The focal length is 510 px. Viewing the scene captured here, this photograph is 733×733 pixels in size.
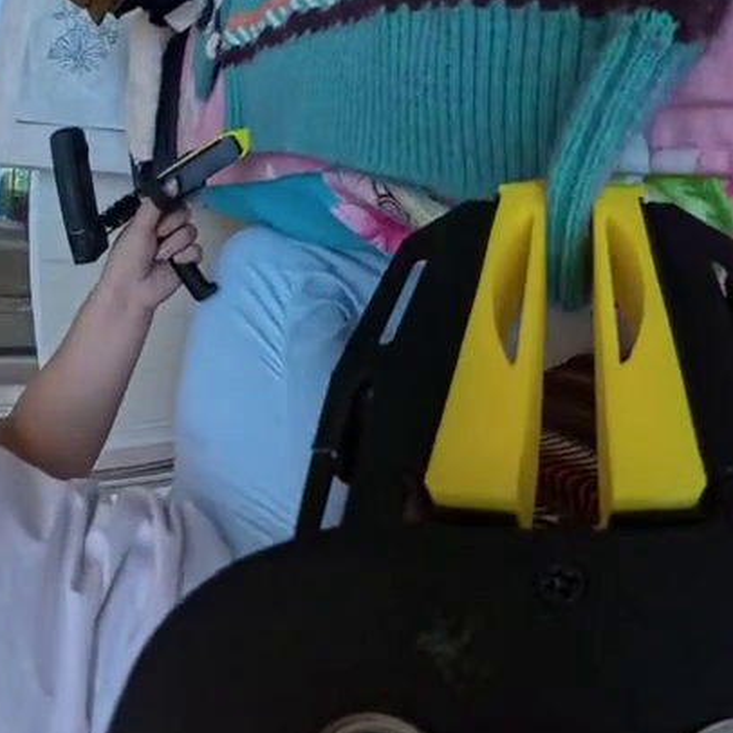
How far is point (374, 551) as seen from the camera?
0.201 feet

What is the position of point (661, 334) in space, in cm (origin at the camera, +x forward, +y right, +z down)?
(7.1, 4.6, -0.3)

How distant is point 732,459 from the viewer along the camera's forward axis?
0.057 metres

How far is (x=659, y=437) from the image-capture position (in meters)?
0.063

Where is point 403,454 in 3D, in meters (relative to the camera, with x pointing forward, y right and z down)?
(0.075, 0.005, 0.012)

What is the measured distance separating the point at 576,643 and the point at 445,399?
0.040 m

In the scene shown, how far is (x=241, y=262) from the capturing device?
1.968 ft

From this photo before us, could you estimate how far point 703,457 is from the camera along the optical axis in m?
0.059

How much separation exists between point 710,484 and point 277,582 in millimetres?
55

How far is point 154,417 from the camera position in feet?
6.429

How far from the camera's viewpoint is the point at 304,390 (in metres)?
0.516

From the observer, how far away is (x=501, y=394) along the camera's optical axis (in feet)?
0.249

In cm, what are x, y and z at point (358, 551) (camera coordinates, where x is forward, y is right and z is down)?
(6.2, -0.2, 2.2)

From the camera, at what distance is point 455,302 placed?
8.8cm

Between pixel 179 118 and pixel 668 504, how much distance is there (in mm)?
1072
